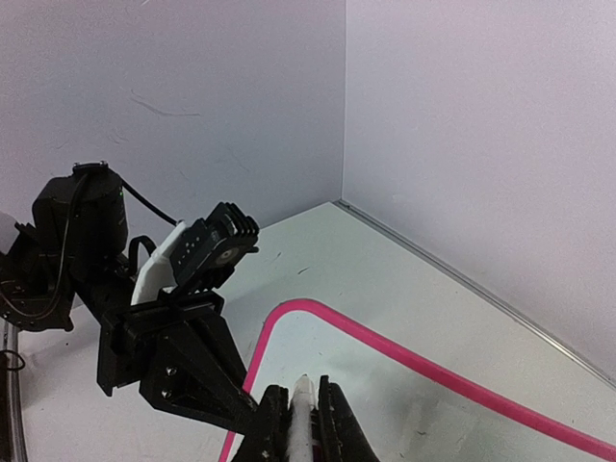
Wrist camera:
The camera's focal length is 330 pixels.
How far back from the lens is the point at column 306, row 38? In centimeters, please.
Estimated at 55.6 cm.
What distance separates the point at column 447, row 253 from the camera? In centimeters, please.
About 58.4 cm.
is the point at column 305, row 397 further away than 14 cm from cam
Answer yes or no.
no
